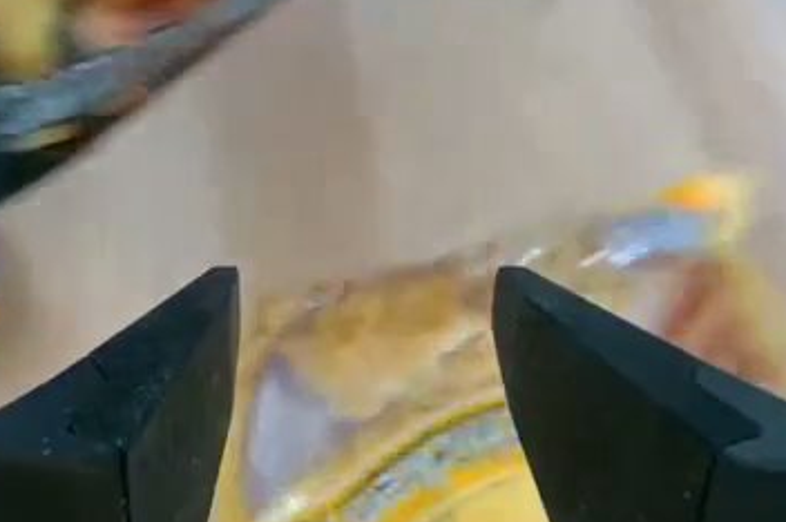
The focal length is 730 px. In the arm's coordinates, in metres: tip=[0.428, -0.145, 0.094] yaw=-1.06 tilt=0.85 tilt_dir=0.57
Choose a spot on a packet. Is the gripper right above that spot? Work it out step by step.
Packet: at (371, 469)
Spot straight below the gripper: (360, 398)
Error right in the image ≈ 0.002 m
Error up in the image ≈ -0.017 m
Image right, in the arm's axes = (cos(yaw), sin(yaw)) = (cos(-1.06), sin(-1.06)) = (0.489, -0.872)
Image up, in the arm's axes = (-sin(yaw), cos(yaw)) = (0.872, 0.489)
Move = error right · image right + error up · image up = 0.002 · (0.489, -0.872) + (-0.017) · (0.872, 0.489) = (-0.014, -0.010) m
Target = tip + move = (0.428, -0.145) + (-0.014, -0.010) = (0.414, -0.155) m
Distance to move = √((-0.014)² + (-0.010)²) = 0.017 m
Lined up (within 0.02 m)? 0.017 < 0.02, so yes
